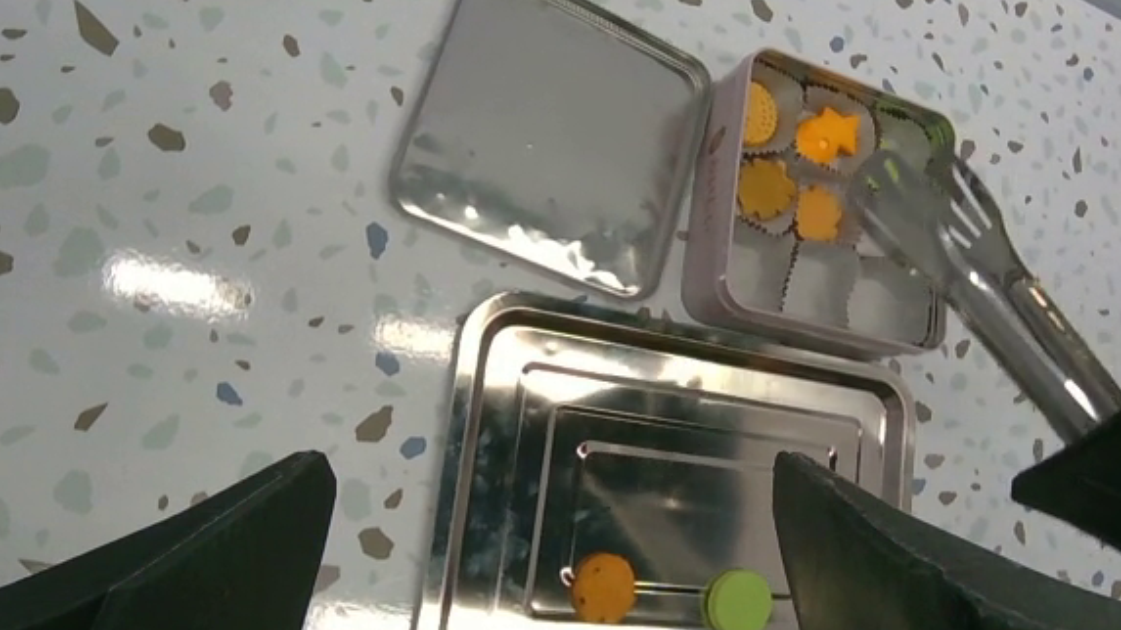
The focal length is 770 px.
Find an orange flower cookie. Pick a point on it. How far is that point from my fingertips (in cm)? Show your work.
Where the fingertips would meet: pixel (549, 466), depth ≈ 14.8 cm
Orange flower cookie: pixel (603, 589), depth ≈ 46.9 cm
Forward = object depth − fingertip depth = 46.9 − 14.8 = 32.1 cm
Right of the fingertips ≈ 1.5 cm
Down from the fingertips ≈ 12.9 cm
Distance = √(forward² + right² + down²) = √(32.1² + 1.5² + 12.9²) = 34.6 cm
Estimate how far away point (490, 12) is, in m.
0.492
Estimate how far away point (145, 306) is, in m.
0.400
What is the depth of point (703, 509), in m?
0.508
